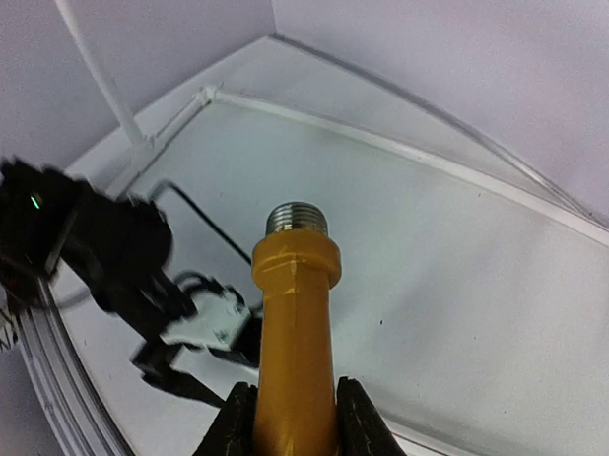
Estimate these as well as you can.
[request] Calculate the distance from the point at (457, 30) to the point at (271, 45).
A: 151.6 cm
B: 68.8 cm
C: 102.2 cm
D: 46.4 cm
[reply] D
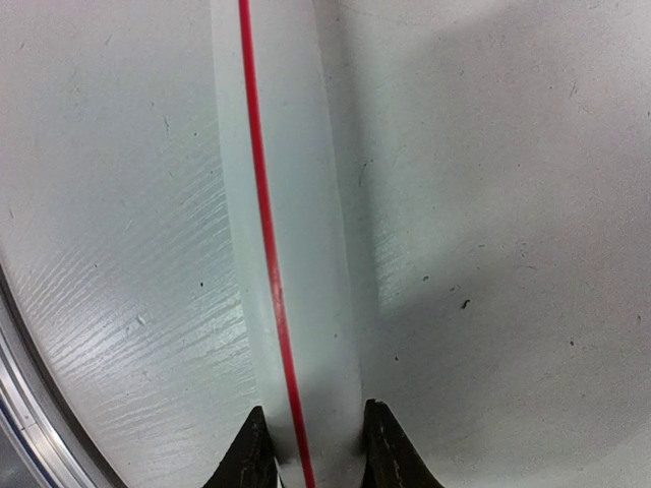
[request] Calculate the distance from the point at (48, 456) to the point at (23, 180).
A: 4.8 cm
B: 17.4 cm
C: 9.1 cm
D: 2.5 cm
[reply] B
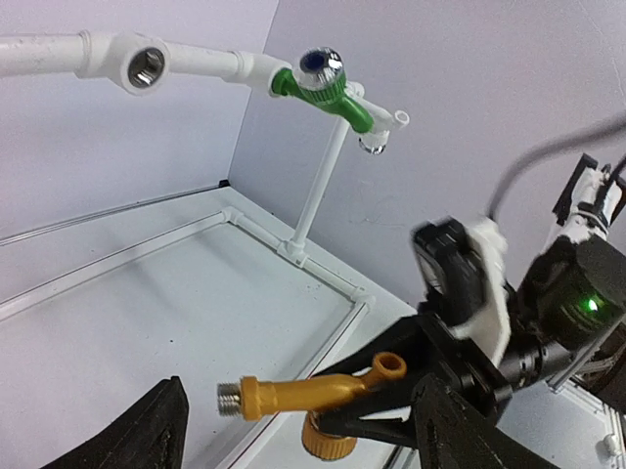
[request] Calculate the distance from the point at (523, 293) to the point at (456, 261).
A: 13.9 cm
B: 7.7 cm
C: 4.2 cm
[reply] A
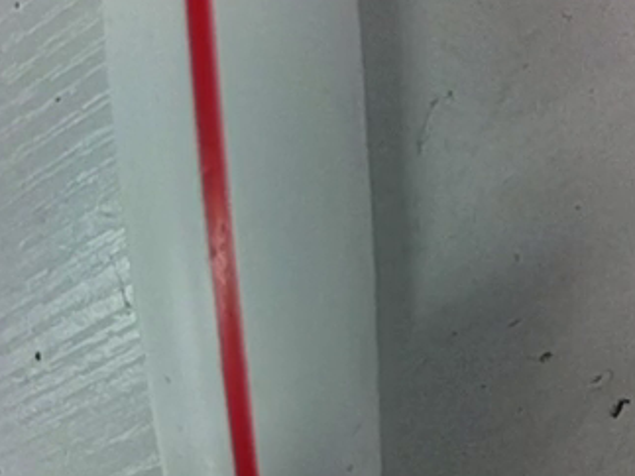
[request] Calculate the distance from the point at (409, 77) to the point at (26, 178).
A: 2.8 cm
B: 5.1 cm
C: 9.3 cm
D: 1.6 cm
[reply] B
